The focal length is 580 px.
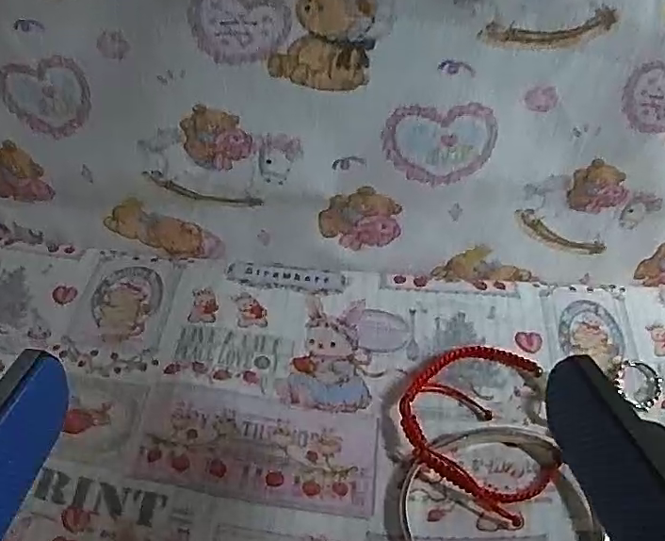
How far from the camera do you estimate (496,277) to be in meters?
0.227

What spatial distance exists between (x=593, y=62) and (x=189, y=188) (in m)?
0.141

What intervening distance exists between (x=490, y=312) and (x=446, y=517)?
0.266ft

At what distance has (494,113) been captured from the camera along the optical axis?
0.556ft

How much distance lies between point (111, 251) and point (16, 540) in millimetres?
124

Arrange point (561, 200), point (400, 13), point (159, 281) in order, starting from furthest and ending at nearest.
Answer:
point (159, 281) > point (561, 200) > point (400, 13)

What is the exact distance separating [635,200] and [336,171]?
11.0 centimetres

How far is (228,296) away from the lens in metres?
0.210

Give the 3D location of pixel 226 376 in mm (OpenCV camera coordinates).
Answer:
(-34, 35, 187)

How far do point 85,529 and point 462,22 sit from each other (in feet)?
0.591

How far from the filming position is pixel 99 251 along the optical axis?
0.225 metres

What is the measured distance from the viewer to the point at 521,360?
19.6 cm

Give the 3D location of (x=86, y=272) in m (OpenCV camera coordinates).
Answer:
(-0.098, 0.003, 0.216)

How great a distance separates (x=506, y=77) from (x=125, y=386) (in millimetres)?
156

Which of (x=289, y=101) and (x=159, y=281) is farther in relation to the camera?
(x=159, y=281)

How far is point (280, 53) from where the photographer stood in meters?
0.157

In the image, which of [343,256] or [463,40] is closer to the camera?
[463,40]

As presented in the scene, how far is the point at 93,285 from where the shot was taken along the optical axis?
21.3 centimetres

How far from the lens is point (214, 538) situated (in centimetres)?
15.0

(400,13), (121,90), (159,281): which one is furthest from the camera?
(159,281)

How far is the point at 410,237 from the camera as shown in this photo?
0.212 meters

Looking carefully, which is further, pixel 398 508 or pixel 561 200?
pixel 561 200

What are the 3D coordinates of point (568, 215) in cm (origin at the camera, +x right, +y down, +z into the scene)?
(8.6, -1.8, 19.9)
